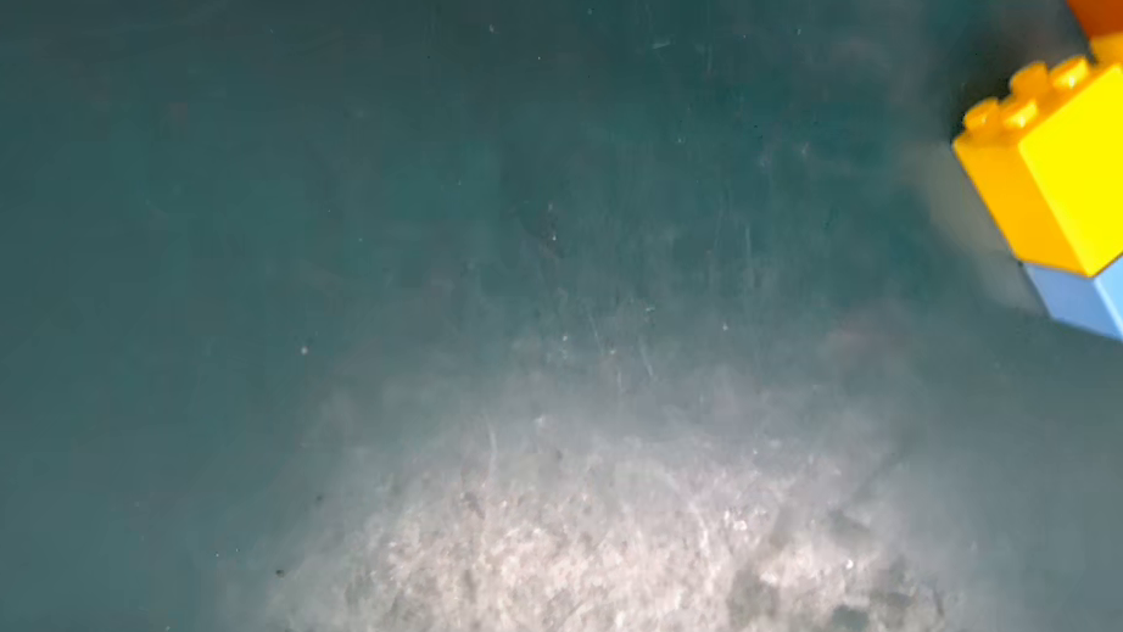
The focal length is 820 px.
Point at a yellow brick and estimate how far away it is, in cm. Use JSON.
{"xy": [1057, 147], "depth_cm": 19.9}
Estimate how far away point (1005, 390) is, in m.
0.24
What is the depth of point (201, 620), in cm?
21.3
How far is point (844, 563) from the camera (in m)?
0.24
